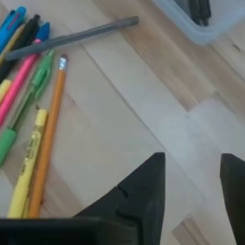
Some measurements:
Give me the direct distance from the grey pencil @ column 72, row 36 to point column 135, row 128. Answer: About 12.6 cm.
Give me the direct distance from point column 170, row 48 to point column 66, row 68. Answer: About 11.9 cm.
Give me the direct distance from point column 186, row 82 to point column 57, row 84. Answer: About 13.8 cm.
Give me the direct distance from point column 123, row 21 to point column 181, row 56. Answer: About 8.0 cm.
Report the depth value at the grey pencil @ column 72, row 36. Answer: About 31.0 cm.
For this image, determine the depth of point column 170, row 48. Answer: About 31.0 cm.
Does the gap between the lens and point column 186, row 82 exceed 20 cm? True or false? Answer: True.
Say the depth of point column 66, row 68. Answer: About 30.7 cm.
